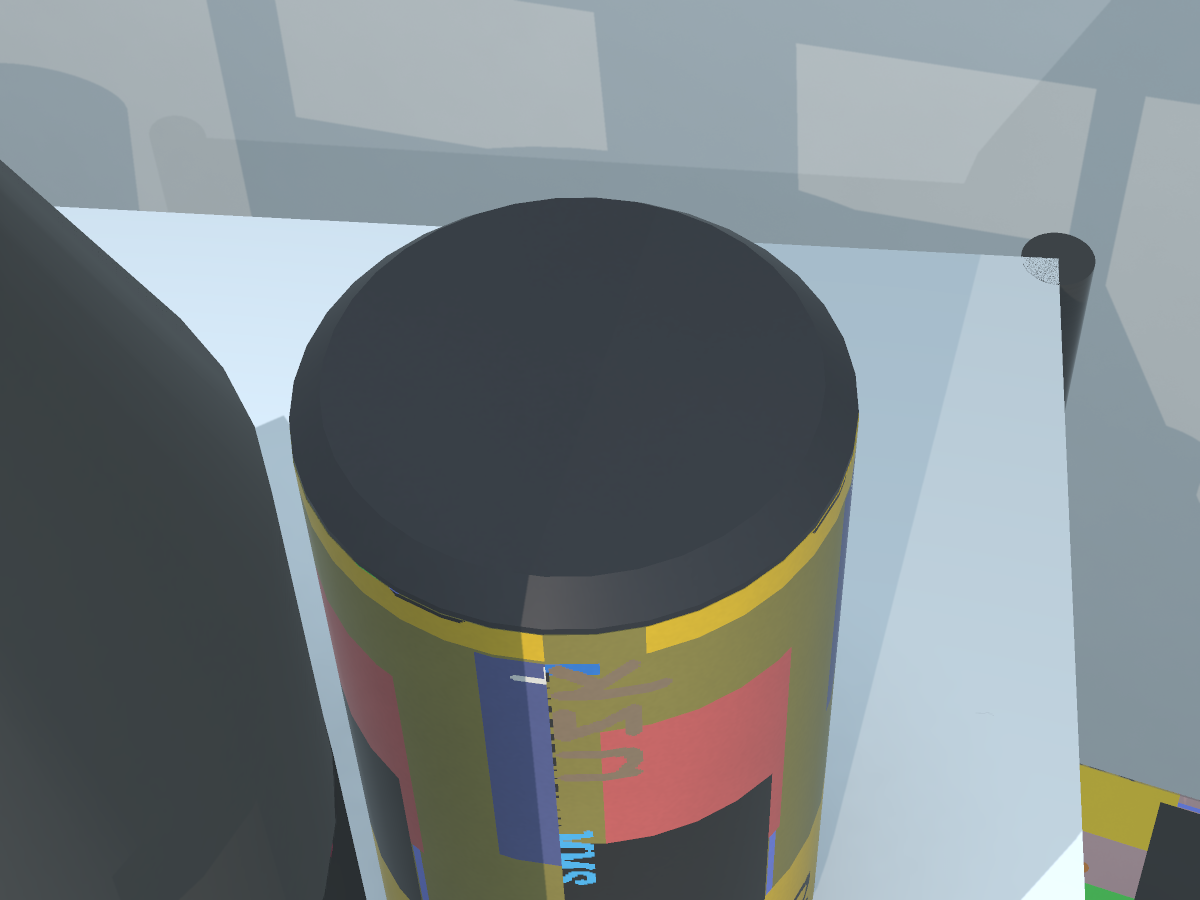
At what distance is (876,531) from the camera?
0.390m

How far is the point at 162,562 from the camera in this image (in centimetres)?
14.4

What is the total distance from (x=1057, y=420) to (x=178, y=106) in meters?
0.693

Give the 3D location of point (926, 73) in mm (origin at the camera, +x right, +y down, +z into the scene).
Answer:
(124, -143, 839)

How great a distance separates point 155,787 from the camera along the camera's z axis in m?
0.143

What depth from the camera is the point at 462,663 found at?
0.801 ft

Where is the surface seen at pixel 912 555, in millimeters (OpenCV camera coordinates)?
(55, 19, 387)

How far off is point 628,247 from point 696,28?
24.33 inches

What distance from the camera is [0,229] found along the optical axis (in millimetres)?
137

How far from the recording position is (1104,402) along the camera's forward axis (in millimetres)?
935

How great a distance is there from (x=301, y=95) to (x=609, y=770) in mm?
764

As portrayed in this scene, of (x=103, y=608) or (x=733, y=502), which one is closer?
(x=103, y=608)

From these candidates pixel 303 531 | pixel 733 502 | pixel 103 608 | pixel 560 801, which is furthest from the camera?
pixel 303 531

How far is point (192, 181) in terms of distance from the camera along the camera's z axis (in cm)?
105.8

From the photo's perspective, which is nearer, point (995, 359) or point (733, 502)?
point (733, 502)

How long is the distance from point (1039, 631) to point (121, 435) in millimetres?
258

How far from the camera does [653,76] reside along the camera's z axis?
0.894 m

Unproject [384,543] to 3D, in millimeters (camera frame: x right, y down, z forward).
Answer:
(-23, 10, 240)

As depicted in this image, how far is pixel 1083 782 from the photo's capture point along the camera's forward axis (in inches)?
31.67

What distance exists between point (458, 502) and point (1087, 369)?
2.358ft

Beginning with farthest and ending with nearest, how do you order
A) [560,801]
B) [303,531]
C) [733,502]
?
[303,531]
[560,801]
[733,502]

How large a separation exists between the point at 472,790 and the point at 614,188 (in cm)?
70.3
